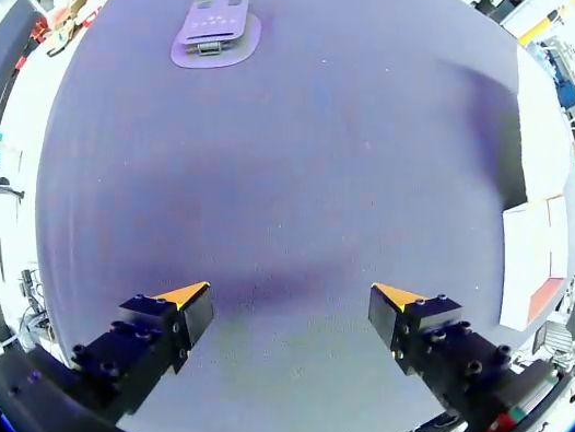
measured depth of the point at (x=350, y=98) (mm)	164
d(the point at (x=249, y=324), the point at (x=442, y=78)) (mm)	300
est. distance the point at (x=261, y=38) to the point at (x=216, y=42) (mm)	43
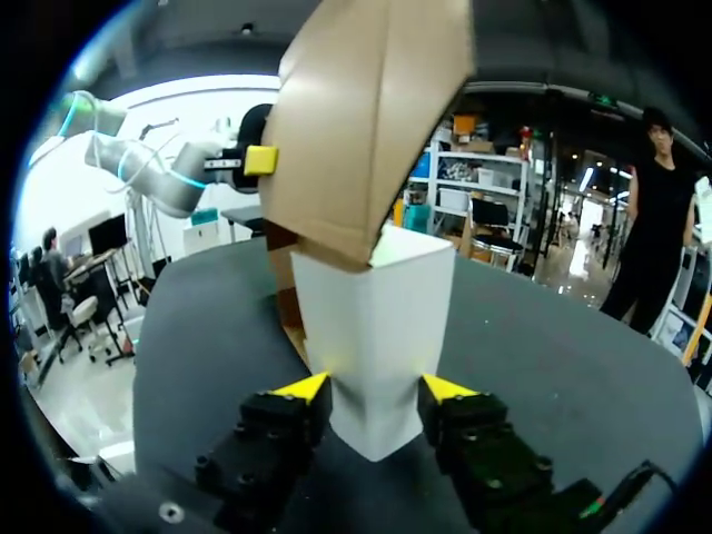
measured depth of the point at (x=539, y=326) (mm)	283
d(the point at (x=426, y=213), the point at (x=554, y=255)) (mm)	2769
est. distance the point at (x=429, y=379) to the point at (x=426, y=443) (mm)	82
